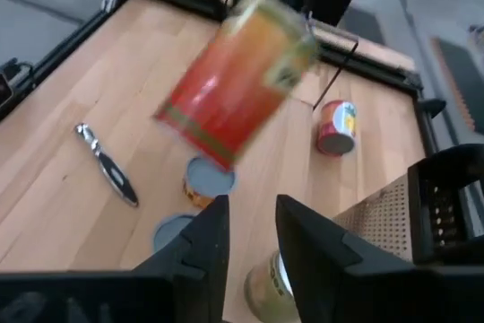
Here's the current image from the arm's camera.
the can at pixel (335, 130), width
Measure in cm.

5.9 centimetres wide.

